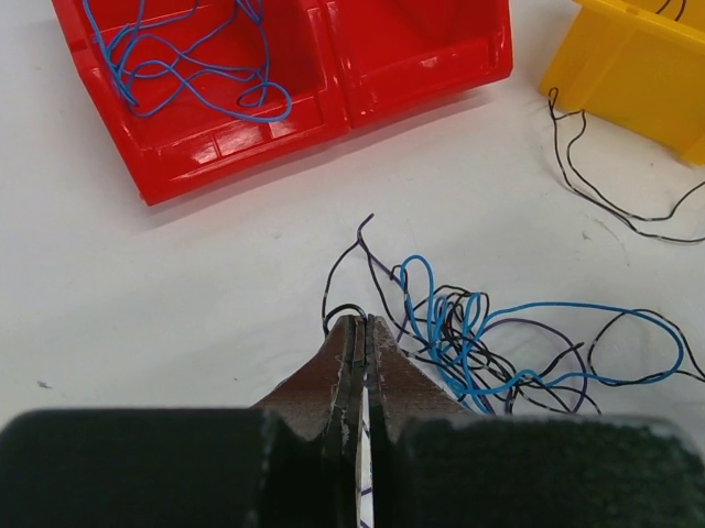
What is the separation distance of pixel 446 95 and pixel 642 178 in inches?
5.79

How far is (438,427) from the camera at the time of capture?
0.032 meters

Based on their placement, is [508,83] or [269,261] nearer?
[269,261]

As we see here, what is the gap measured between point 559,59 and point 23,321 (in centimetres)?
35.4

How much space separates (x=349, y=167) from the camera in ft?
0.989

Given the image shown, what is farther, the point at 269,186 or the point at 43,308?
the point at 269,186

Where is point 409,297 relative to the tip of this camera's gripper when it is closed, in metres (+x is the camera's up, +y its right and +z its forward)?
(0.002, 0.029, 0.113)

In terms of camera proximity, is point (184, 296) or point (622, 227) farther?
point (622, 227)

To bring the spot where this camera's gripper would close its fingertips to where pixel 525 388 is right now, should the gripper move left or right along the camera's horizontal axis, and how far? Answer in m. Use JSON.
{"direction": "right", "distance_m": 0.088}

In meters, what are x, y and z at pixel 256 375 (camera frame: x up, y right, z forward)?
(-0.056, -0.049, 0.239)

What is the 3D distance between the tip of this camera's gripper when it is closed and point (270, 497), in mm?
114

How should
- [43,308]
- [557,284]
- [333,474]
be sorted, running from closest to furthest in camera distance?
[333,474] < [43,308] < [557,284]

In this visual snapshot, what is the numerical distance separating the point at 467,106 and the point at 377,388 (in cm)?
29.0

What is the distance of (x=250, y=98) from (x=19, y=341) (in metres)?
0.193

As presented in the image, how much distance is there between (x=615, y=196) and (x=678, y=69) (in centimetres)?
8.1

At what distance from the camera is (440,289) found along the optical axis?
0.267m

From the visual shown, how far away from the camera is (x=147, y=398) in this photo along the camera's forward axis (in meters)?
0.230

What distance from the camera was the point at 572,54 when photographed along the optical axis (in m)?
0.303

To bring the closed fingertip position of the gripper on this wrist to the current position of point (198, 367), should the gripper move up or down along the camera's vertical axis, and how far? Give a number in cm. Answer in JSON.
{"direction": "down", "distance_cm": 3.1}

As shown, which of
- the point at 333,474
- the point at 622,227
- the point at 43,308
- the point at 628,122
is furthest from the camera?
the point at 628,122

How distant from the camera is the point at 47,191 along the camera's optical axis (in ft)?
0.913

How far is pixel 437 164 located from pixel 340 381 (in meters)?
0.241

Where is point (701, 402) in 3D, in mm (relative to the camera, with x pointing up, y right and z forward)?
(-75, 188, 245)

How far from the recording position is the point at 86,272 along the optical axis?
25.7 centimetres

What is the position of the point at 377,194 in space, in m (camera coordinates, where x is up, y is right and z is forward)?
(0.043, 0.014, 0.293)

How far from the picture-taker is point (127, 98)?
0.281 meters

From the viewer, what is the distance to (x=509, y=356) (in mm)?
251
